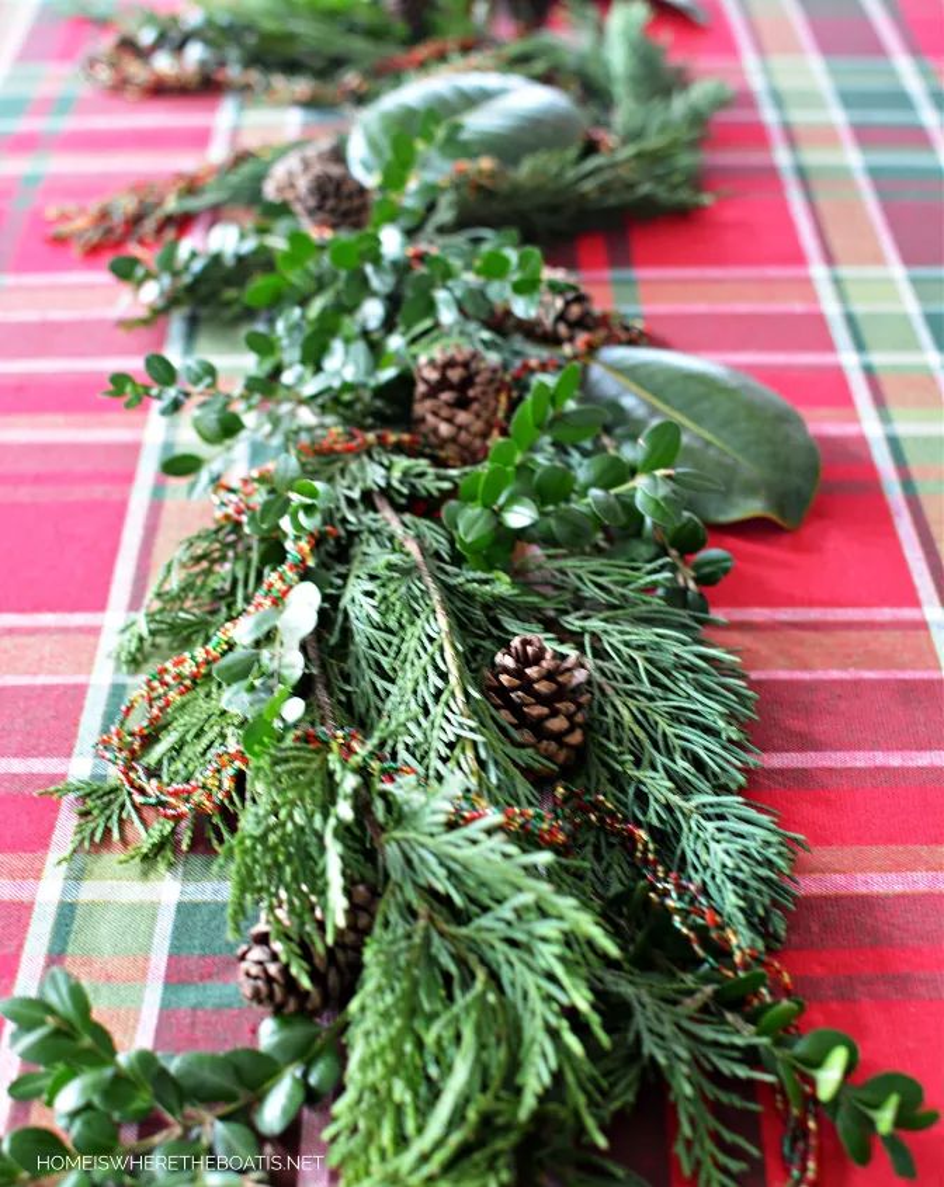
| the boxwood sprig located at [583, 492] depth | 35.9 in |
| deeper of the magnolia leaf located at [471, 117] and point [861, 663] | the magnolia leaf located at [471, 117] |
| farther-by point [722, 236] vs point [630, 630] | 12.9 in |
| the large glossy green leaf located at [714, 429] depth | 38.9 in |
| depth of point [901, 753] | 35.0 in |
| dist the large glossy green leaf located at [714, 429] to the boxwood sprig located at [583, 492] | 4.3 in |
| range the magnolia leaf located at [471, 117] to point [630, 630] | 17.0 in |
